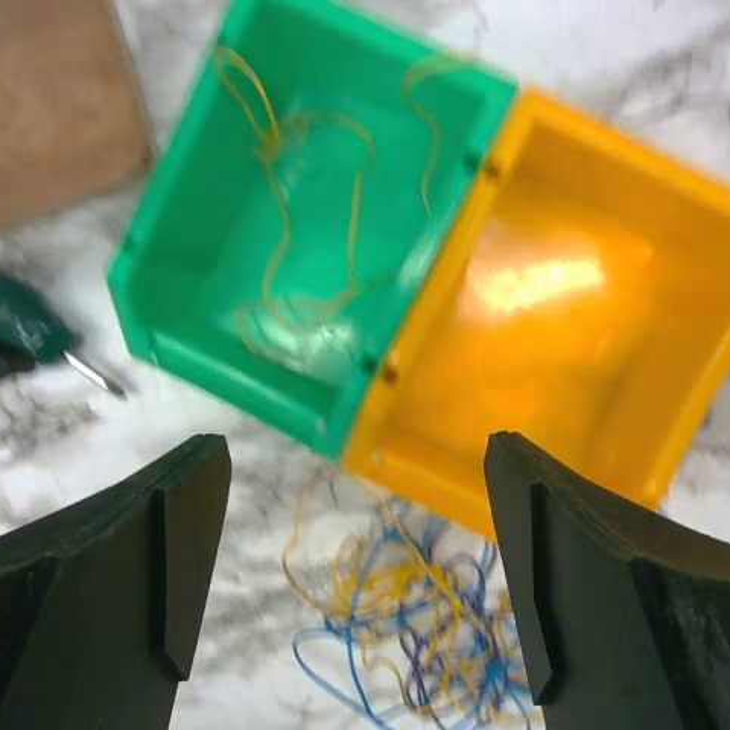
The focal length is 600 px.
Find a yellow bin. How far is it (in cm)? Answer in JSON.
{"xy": [604, 280], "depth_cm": 30.0}
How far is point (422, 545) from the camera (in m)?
0.321
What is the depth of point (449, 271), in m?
0.233
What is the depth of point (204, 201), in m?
0.274
